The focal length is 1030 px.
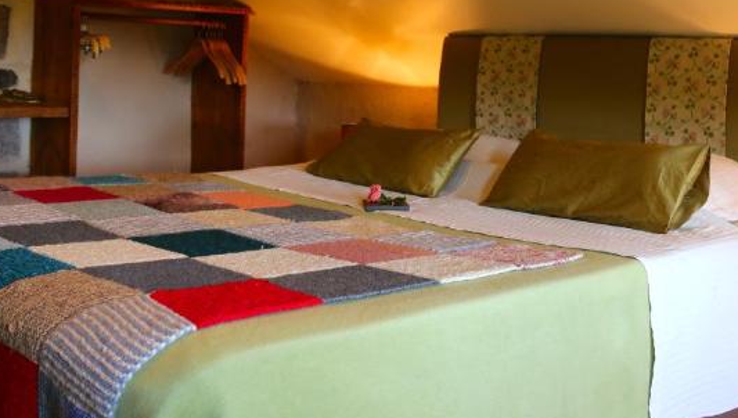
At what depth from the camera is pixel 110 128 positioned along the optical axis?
527 cm

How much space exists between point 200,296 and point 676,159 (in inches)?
66.4

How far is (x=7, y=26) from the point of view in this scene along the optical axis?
187 inches

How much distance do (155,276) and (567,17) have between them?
7.30 feet

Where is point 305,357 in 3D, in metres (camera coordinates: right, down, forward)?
(-0.11, 0.25, 1.74)

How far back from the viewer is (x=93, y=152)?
5.25 metres

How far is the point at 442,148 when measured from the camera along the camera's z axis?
12.3 feet

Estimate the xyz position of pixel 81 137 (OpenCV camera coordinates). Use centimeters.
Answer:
(-143, -36, 518)

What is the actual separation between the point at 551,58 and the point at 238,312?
2.41 meters

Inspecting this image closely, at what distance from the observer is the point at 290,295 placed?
2012mm

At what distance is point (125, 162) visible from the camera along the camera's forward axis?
5359 mm

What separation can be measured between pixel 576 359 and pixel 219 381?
894 mm

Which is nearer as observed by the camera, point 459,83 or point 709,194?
point 709,194

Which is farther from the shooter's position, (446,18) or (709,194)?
(446,18)

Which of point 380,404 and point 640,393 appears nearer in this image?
point 380,404

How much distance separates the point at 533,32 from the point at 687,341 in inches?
73.9

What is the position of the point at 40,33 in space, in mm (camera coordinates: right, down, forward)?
(-1527, -817, 4847)

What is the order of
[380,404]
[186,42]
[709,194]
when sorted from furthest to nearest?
[186,42], [709,194], [380,404]

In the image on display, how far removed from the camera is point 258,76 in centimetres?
566

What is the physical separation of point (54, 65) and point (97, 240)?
2486mm

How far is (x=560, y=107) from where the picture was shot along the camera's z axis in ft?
12.9

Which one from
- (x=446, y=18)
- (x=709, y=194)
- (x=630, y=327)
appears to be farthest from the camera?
(x=446, y=18)

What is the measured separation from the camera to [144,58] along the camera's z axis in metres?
5.33
